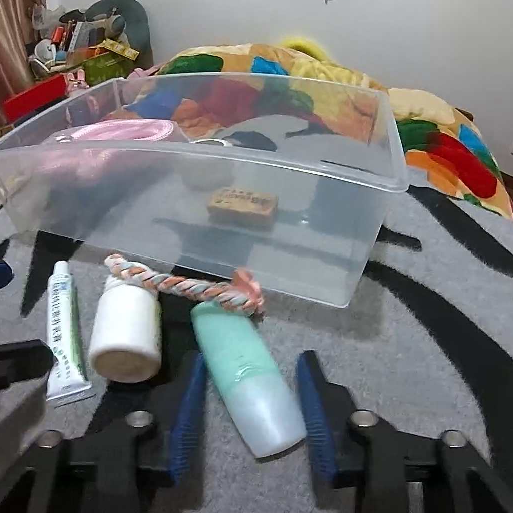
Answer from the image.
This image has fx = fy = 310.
Operator: Which half of the photo, left or right, would you crop off to keep the tube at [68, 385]?
Robot: right
Operator: Would cropping away the right half of this picture keep the tube in view?
Robot: yes
